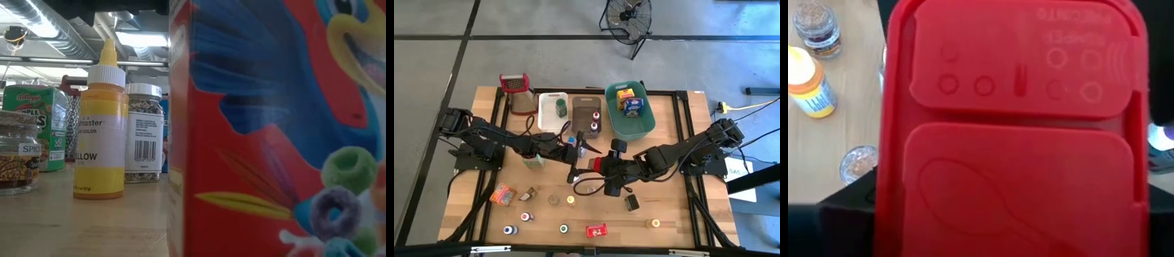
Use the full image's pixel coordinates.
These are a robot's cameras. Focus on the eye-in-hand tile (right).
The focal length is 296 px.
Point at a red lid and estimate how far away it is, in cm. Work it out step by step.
Location: (1016, 106)
Endpoints: (882, 118), (1148, 118)
Size in the image = 1148 − 882 = 266 px
True size ≈ 4.7 cm
Distance from the camera = focal length × true size ÷ size in the image = 296 × 4.7 ÷ 266 = 5.2 cm
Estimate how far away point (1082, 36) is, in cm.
5.2
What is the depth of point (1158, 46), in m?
0.076
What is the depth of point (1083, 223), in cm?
4.8
